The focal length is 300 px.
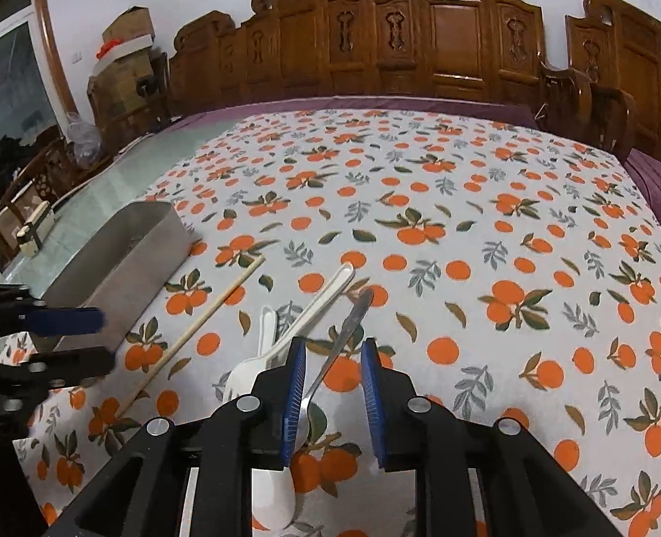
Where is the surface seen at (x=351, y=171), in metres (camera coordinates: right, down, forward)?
(0.027, -0.122, 0.363)

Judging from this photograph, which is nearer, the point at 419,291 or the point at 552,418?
the point at 552,418

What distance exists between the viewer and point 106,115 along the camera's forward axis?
1371 mm

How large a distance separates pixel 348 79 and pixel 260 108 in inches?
16.71

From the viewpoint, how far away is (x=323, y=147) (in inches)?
17.25

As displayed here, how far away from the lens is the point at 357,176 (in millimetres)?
352

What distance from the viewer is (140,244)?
0.770ft

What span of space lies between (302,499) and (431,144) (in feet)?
1.45

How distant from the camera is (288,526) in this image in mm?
115

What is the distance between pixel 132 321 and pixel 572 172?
0.58 m

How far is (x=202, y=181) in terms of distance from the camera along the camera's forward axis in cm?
43.3

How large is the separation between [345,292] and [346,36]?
1272 mm

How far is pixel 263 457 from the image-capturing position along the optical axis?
6.3cm

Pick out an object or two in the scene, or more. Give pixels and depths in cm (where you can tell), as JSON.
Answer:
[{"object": "white spoon", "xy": [272, 485], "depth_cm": 12.4}, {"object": "tray", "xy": [117, 263]}, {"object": "metal utensil", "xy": [340, 345], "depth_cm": 19.5}, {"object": "small box", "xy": [35, 229]}, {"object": "orange-print cloth", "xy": [504, 239], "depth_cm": 23.9}]

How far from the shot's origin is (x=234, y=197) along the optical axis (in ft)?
1.21

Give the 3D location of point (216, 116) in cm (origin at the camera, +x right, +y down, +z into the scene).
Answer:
(-59.1, -79.2, 132.1)

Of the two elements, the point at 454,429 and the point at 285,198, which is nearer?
the point at 454,429

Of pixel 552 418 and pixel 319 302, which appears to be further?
pixel 319 302
